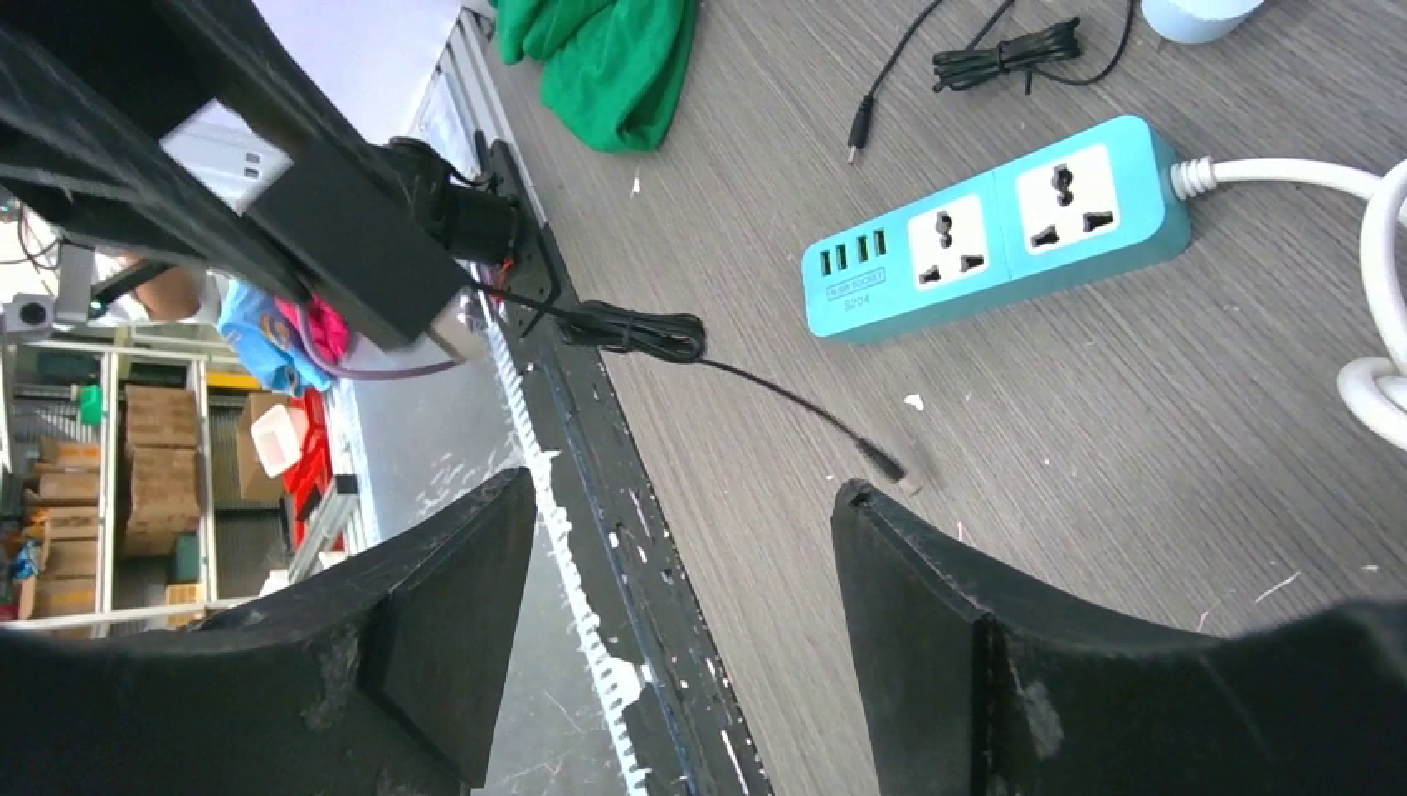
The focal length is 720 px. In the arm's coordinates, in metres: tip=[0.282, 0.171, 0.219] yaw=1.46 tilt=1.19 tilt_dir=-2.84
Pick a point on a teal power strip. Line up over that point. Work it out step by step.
Teal power strip: at (1072, 216)
Going straight down, the gripper lands at: (1048, 501)
Error right in the image ≈ 0.027 m
Error up in the image ≈ 0.106 m
Image right, in the arm's axes = (cos(yaw), sin(yaw)) = (cos(1.46), sin(1.46)) = (0.111, 0.994)
Image up, in the arm's axes = (-sin(yaw), cos(yaw)) = (-0.994, 0.111)
Move = error right × image right + error up × image up = 0.027 × (0.111, 0.994) + 0.106 × (-0.994, 0.111) = (-0.102, 0.039) m
Goal = tip + move = (0.282, 0.171) + (-0.102, 0.039) = (0.180, 0.210) m
Distance to move = √((-0.102)² + 0.039²) = 0.109 m
Already lined up (within 0.02 m)? 0.109 ≥ 0.02, so no
